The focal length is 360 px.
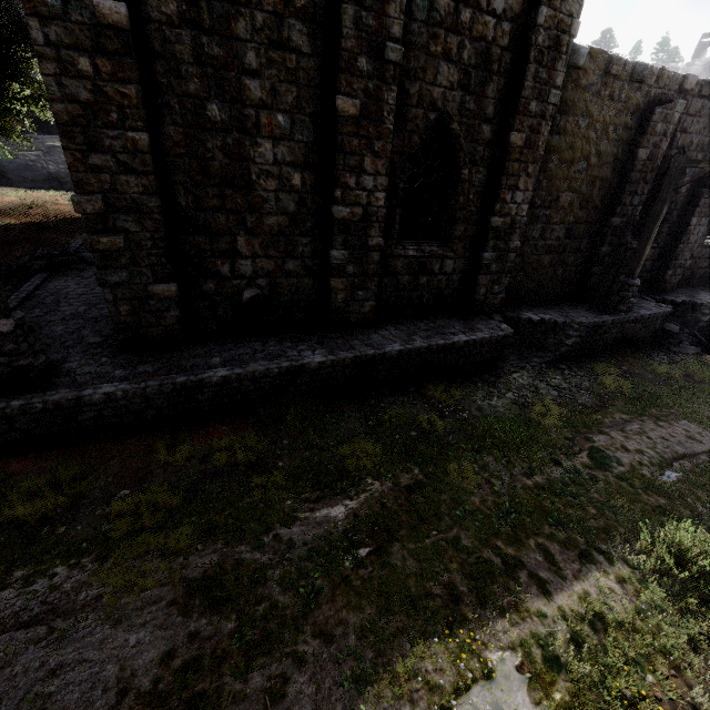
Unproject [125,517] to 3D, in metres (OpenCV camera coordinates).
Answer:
(-3.29, 2.34, 5.10)

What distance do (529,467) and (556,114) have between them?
30.4 ft

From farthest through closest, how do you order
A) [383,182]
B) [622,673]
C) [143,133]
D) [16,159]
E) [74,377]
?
1. [16,159]
2. [383,182]
3. [74,377]
4. [143,133]
5. [622,673]

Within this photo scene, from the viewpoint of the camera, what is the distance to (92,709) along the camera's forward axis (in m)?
3.30

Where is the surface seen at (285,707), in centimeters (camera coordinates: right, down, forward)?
(-67, 342, 345)

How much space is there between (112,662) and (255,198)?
24.8ft

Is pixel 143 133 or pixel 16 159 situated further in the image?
pixel 16 159

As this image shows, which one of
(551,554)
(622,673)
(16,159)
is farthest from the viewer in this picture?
(16,159)

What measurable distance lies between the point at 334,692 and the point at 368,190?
8.42 metres

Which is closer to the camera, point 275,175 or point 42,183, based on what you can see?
point 275,175

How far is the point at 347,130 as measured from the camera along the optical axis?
23.9 ft

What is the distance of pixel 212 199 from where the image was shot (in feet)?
23.7

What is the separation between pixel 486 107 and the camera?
8.60m

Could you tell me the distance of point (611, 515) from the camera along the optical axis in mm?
5918

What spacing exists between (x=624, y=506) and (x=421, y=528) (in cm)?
363

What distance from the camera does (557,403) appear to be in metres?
9.10

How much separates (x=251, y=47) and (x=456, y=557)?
911 cm

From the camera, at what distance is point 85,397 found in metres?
6.13

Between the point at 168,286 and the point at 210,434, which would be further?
the point at 168,286

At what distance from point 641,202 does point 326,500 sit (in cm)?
1417

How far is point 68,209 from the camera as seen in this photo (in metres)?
21.0

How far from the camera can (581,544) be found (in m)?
5.28

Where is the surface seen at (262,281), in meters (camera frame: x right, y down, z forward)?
(-2.19, -1.74, 8.39)
